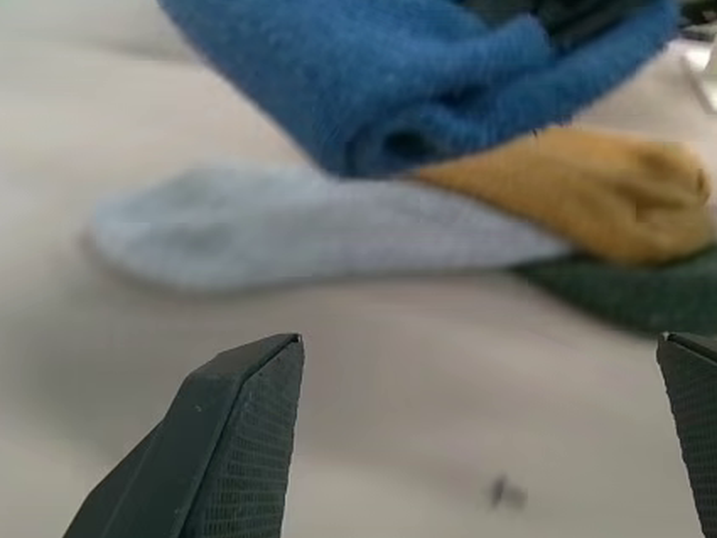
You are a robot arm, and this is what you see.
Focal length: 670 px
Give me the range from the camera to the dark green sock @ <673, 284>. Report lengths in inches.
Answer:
The depth is 8.0 inches.
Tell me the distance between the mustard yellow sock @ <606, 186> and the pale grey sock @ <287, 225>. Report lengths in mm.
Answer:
That's roughly 113 millimeters.
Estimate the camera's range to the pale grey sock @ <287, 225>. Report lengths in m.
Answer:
Roughly 0.226 meters from the viewpoint.
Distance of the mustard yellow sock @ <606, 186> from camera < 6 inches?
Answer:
No.
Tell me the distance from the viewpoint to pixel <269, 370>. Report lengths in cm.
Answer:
Estimated at 8.7 centimeters.
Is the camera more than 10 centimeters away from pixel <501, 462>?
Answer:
Yes.
